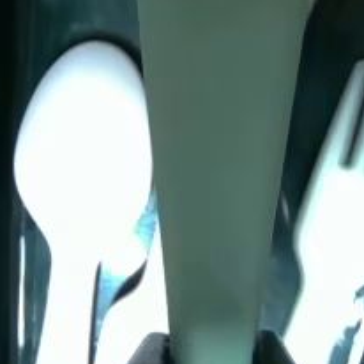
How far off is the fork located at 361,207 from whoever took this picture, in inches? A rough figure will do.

5 in

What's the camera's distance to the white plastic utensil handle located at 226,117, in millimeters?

71 mm

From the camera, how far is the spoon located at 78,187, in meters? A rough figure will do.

0.14 m

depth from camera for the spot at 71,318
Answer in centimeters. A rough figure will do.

16 cm

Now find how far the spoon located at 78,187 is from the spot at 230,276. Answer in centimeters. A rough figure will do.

6 cm

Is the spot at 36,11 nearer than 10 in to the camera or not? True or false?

True

